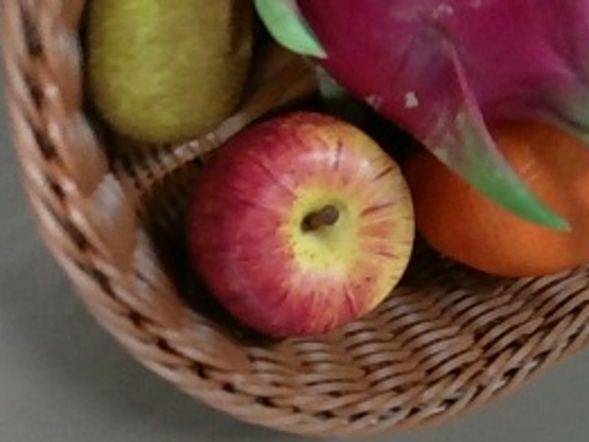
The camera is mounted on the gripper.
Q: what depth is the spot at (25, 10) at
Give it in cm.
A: Around 24.4 centimetres.
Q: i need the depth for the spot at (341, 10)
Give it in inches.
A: It's roughly 10.2 inches from the lens.
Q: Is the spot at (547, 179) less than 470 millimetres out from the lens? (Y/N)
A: Y.
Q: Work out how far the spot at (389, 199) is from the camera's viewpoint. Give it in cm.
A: I'd say 27.8 centimetres.
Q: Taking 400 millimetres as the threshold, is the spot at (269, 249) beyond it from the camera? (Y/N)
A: N.
